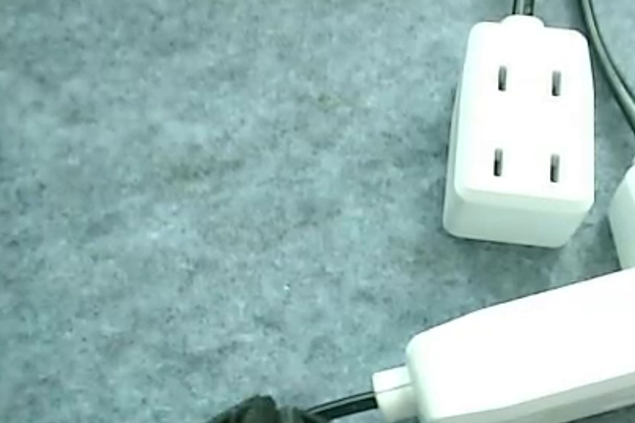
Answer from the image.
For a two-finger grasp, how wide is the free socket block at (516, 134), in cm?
The free socket block at (516, 134): about 3.0cm.
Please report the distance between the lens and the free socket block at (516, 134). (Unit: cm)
It's about 15.3cm away.
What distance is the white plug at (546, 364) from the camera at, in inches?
That's 5.0in.
